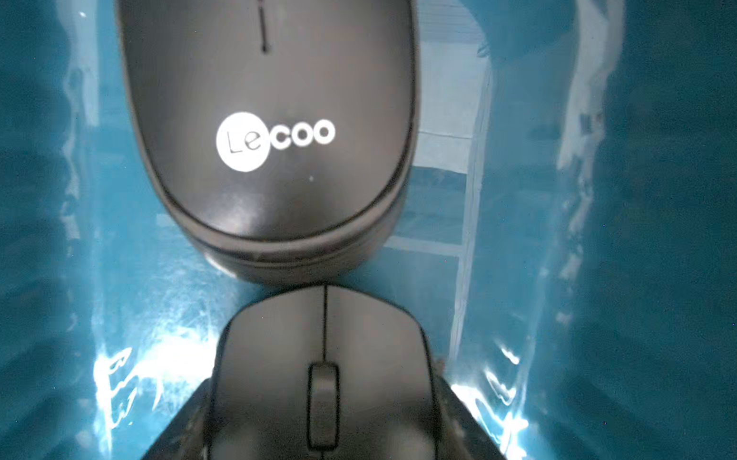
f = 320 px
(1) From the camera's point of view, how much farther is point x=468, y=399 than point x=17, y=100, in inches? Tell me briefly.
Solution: Roughly 1.8in.
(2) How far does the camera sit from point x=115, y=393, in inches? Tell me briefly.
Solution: 3.5in or so.
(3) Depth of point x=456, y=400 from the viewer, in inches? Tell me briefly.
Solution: 3.1in, roughly.
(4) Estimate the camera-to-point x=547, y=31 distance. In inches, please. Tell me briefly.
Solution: 3.3in or so.
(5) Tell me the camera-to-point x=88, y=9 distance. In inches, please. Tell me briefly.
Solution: It's about 2.6in away.
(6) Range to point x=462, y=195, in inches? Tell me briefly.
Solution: Somewhere near 3.6in.
